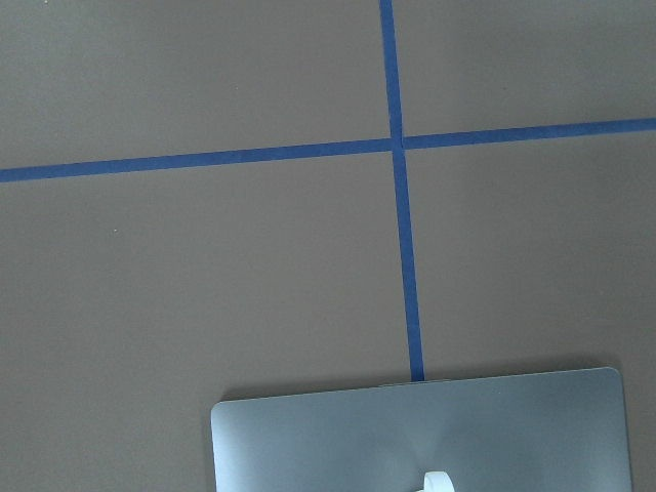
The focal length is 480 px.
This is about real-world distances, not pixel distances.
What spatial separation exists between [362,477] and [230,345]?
0.14 metres

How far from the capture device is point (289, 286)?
1.211 feet

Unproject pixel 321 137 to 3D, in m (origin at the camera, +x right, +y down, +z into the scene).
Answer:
(-0.005, -0.086, 0.371)

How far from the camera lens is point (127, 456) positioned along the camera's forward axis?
0.37m

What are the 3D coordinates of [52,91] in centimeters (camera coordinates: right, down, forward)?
(-21.7, -12.3, 37.3)

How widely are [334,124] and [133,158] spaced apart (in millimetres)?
159

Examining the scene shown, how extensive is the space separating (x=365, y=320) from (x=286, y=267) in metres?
0.07

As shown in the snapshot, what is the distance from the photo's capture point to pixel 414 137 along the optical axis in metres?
0.37

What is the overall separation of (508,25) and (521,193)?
0.13m

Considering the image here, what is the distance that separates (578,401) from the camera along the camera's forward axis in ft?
1.16

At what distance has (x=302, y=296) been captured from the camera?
36.9cm

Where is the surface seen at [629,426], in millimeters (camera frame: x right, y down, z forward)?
(233, 138, 365)

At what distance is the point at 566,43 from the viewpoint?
370mm

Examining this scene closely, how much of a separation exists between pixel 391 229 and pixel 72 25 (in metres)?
0.30

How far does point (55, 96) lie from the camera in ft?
1.23

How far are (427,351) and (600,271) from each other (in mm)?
147

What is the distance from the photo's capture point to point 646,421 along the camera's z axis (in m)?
0.36

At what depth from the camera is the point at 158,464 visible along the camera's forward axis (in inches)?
14.42
